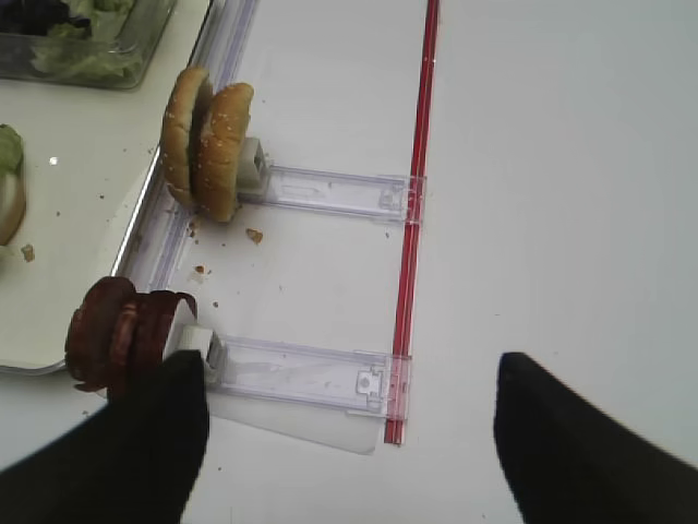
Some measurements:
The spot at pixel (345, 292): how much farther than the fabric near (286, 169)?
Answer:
The camera can't see the fabric from here.
Which is closer: the meat patties near (115, 333), the spot at pixel (416, 52)?
Answer:
Closer: the meat patties near (115, 333)
